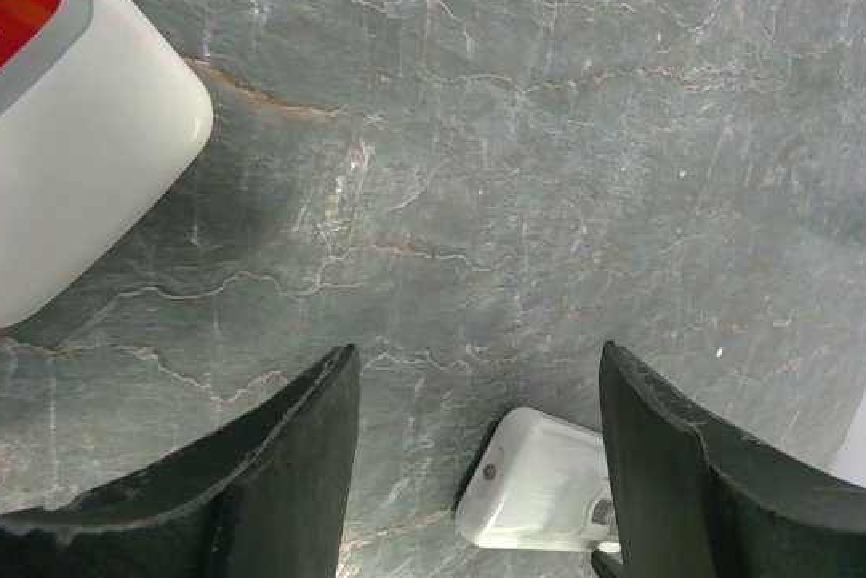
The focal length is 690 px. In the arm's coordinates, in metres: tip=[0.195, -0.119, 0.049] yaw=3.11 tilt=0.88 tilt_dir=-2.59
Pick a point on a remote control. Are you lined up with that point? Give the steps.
Remote control: pixel (5, 103)
Spot straight below the gripper: (359, 297)
Error right in the picture ≈ -0.068 m
Error up in the picture ≈ 0.062 m
Picture right, in the arm's axes = (cos(yaw), sin(yaw)) = (cos(3.11), sin(3.11)) = (-1.000, 0.032)
Picture up, in the arm's axes = (-sin(yaw), cos(yaw)) = (-0.032, -1.000)
Move = error right * picture right + error up * picture up = -0.068 * (-1.000, 0.032) + 0.062 * (-0.032, -1.000) = (0.066, -0.064) m
Goal = tip + move = (0.195, -0.119) + (0.066, -0.064) = (0.261, -0.183) m
Distance to move = sqrt(0.066^2 + (-0.064)^2) = 0.092 m
Lined up (within 0.02 m)? 0.092 >= 0.02, so no
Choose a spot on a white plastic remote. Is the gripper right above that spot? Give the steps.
White plastic remote: pixel (537, 493)
Spot straight below the gripper: (359, 297)
Error right in the picture ≈ 0.054 m
Error up in the picture ≈ -0.090 m
Picture right, in the arm's axes = (cos(yaw), sin(yaw)) = (cos(3.11), sin(3.11)) = (-1.000, 0.032)
Picture up, in the arm's axes = (-sin(yaw), cos(yaw)) = (-0.032, -1.000)
Move = error right * picture right + error up * picture up = 0.054 * (-1.000, 0.032) + (-0.090) * (-0.032, -1.000) = (-0.051, 0.092) m
Goal = tip + move = (0.195, -0.119) + (-0.051, 0.092) = (0.144, -0.027) m
Distance to move = sqrt((-0.051)^2 + 0.092^2) = 0.105 m
Lined up (within 0.02 m)? 0.105 >= 0.02, so no
